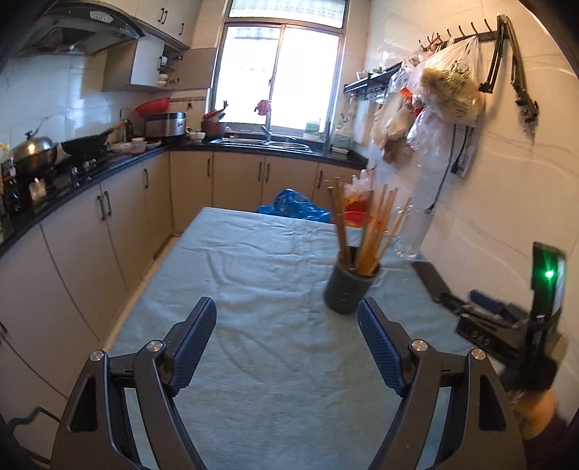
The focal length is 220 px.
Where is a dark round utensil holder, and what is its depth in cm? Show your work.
Location: (346, 287)
Edge pixels: (331, 274), (367, 292)
Apparent size = √((367 - 331)² + (292 - 274)²) = 40 px
Real size ≈ 6.9 cm
Depth = focal length · real size / apparent size = 220 · 6.9 / 40 = 38.0 cm
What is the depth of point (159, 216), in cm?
141.7
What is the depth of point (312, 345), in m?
0.317
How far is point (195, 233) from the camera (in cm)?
53.4
